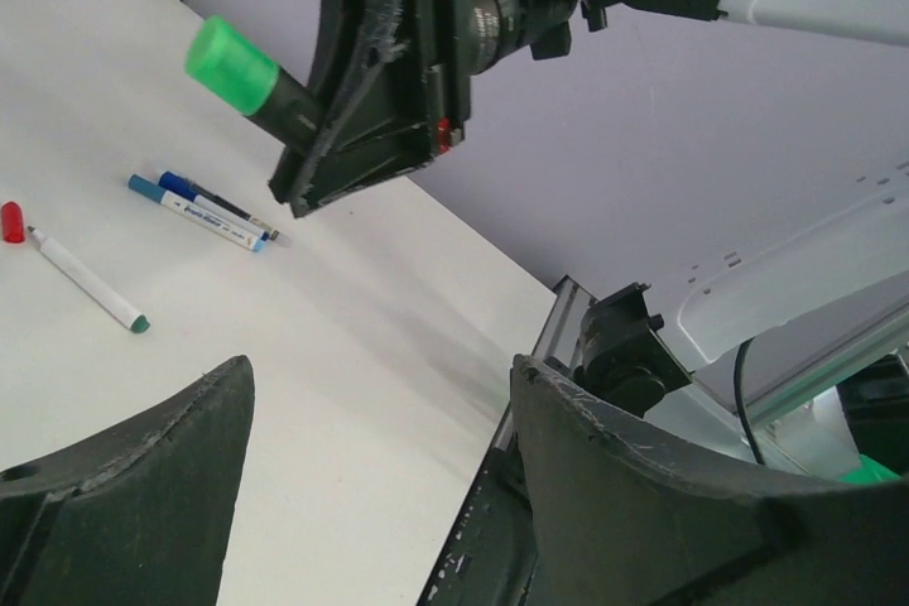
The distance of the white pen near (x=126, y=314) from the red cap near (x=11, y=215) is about 0.107 metres.
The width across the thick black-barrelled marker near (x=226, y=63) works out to 0.025 metres.
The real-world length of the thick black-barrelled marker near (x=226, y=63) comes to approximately 0.062 metres.
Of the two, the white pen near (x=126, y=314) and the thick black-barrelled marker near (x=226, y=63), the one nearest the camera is the thick black-barrelled marker.
